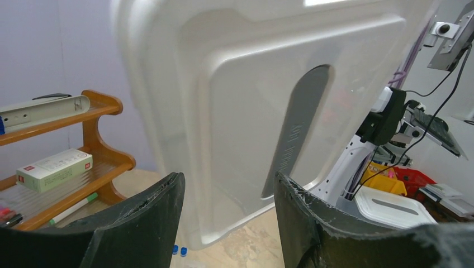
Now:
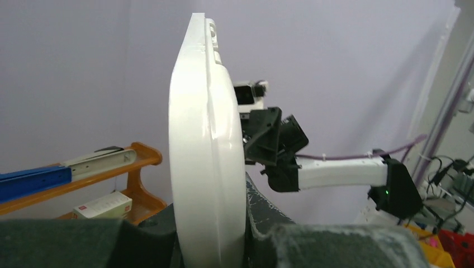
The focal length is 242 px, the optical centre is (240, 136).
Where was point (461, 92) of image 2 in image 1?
[428, 26]
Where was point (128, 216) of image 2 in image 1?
[90, 175]
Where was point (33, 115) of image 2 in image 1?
out of view
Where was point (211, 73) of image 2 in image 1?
moved
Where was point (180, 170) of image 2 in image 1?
moved
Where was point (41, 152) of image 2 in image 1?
out of view
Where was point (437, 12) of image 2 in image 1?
out of view
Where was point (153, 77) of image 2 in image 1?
[98, 14]
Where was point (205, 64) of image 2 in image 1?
moved
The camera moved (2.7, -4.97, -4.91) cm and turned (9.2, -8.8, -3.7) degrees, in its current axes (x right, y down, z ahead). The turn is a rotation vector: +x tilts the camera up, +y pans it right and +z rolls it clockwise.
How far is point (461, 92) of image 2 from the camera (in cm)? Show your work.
In image 1: (428, 26)
Lens distortion: small
With the camera's turn undone = (428, 26) rotated by (-9.2, 8.8, 3.7) degrees = (488, 72)
Shift in x = 488 − 461 = 27 px
Pixels from centre = 488 − 240 = 248 px
Depth = (focal length × move right − pixels from centre × move ahead) ÷ shift = (242 × 2.7 − 248 × (-4.91)) ÷ 27 = (653.4 − (-1217.68)) ÷ 27 = 1871.08 ÷ 27 = 69.3 cm
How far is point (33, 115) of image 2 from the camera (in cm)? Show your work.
In image 1: out of view, so can't triangulate
Estimated depth ≈ 52.4 cm
